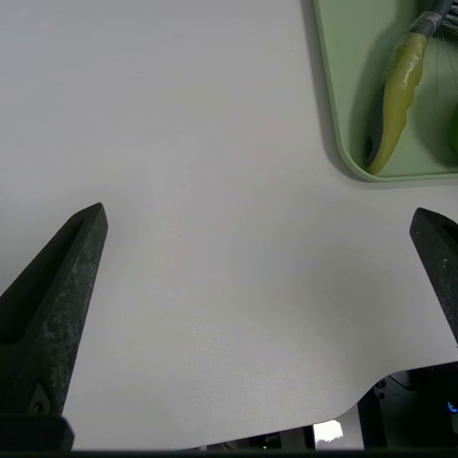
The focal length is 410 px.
* **the brush handle at (394, 97)_width (cm):** 2.6
